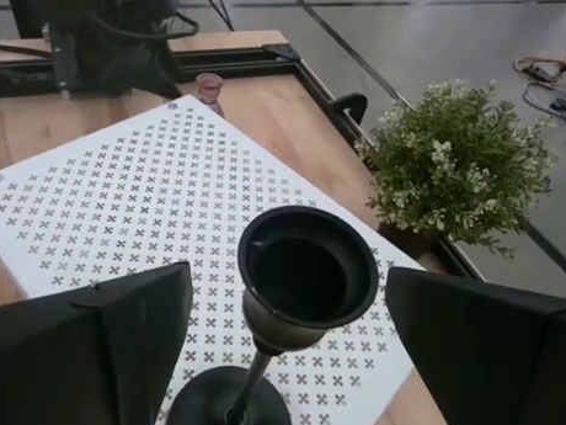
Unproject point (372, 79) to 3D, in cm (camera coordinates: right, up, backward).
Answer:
(62.0, 93.1, -285.2)

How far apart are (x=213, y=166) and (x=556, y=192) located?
2.571m

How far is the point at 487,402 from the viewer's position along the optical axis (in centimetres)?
7.5

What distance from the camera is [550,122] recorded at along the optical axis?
0.401 meters

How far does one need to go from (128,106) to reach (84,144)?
319 millimetres

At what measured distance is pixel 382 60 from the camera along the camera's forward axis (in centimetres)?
307.0

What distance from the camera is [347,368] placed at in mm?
253

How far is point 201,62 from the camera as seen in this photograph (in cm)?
74.6

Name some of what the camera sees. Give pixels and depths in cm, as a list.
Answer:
- black candle stick holder (297, 292): 10.7 cm
- white perforated tray (107, 200): 30.1 cm

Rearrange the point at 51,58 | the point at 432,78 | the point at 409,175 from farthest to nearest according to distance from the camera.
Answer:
the point at 432,78 > the point at 51,58 > the point at 409,175

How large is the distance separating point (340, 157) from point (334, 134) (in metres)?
0.056

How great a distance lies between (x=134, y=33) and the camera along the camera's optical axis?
1.485ft

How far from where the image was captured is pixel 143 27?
48.7cm

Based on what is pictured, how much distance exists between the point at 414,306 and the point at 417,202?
1.063ft

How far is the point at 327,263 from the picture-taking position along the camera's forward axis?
0.343 ft

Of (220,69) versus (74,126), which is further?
(220,69)

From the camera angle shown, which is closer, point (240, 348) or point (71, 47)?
point (240, 348)

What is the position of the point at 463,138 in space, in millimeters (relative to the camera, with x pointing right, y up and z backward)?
(172, 71, -396)
